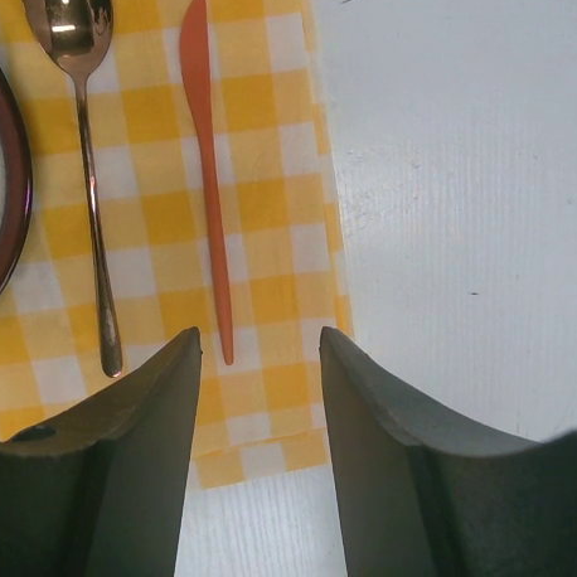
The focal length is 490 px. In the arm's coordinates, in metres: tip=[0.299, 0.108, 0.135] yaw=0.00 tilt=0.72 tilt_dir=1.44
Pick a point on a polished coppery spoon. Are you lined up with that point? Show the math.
Polished coppery spoon: pixel (67, 4)
Spot straight below the gripper: (238, 277)
Offset right in the picture ≈ -0.073 m
Offset up in the picture ≈ 0.124 m
Picture right, in the arm's axes = (cos(yaw), sin(yaw)) = (cos(0.00), sin(0.00)) = (1.000, 0.000)
Picture up, in the arm's axes = (-sin(yaw), cos(yaw)) = (0.000, 1.000)
Move = offset right × picture right + offset up × picture up = -0.073 × (1.000, 0.000) + 0.124 × (0.000, 1.000) = (-0.073, 0.124) m
Target = tip + move = (0.299, 0.108) + (-0.073, 0.124) = (0.226, 0.232) m
Distance to move = √((-0.073)² + 0.124²) = 0.144 m
Lined up (within 0.02 m)? 0.144 ≥ 0.02, so no
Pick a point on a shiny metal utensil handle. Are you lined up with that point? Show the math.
Shiny metal utensil handle: pixel (106, 313)
Spot straight below the gripper: (238, 277)
Offset right in the picture ≈ -0.070 m
Offset up in the picture ≈ -0.017 m
Picture right, in the arm's axes = (cos(yaw), sin(yaw)) = (cos(0.00), sin(0.00)) = (1.000, 0.000)
Picture up, in the arm's axes = (-sin(yaw), cos(yaw)) = (0.000, 1.000)
Move = offset right × picture right + offset up × picture up = -0.070 × (1.000, 0.000) + (-0.017) × (0.000, 1.000) = (-0.070, -0.017) m
Target = tip + move = (0.299, 0.108) + (-0.070, -0.017) = (0.229, 0.091) m
Distance to move = √((-0.070)² + (-0.017)²) = 0.072 m
Lined up (within 0.02 m)? 0.072 ≥ 0.02, so no
